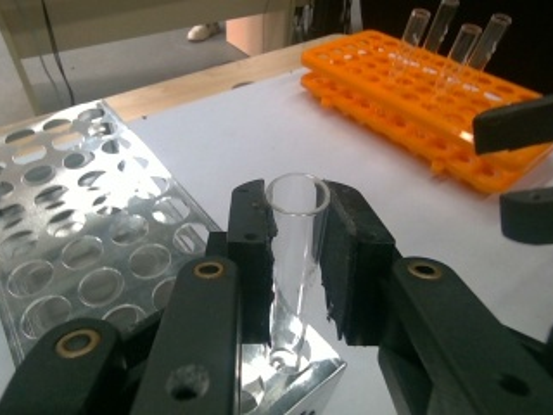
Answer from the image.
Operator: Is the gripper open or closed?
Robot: Closed around a clear tube.
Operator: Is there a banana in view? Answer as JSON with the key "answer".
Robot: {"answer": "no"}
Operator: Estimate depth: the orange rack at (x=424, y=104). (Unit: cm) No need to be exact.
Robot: 34 centimeters
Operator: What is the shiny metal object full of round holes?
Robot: It is a metal test tube rack.
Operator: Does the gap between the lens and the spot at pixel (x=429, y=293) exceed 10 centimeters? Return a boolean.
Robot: false
